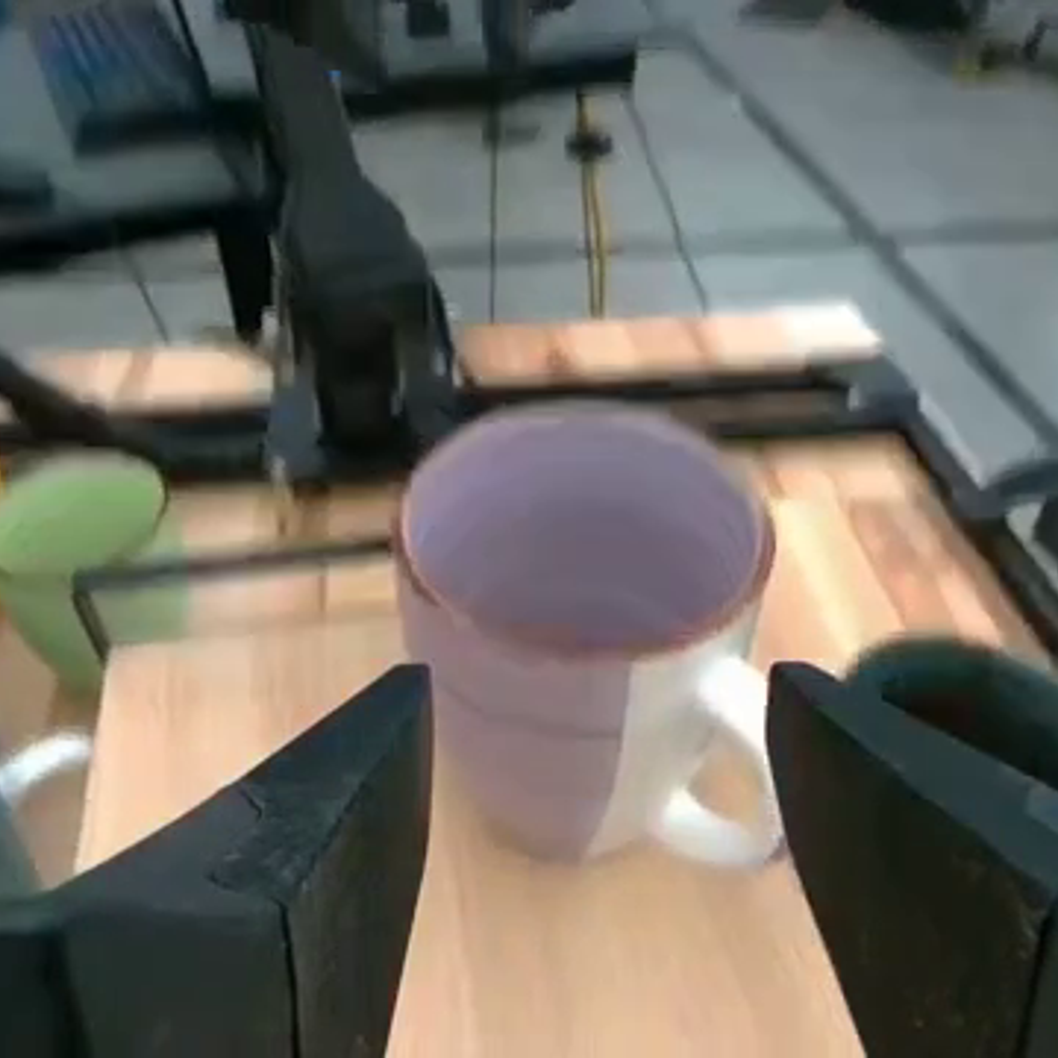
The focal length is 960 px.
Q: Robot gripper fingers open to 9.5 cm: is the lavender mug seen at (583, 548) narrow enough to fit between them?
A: yep
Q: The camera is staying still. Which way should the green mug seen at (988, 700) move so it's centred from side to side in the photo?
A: left
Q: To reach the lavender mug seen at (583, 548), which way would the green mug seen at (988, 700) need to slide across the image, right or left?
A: left
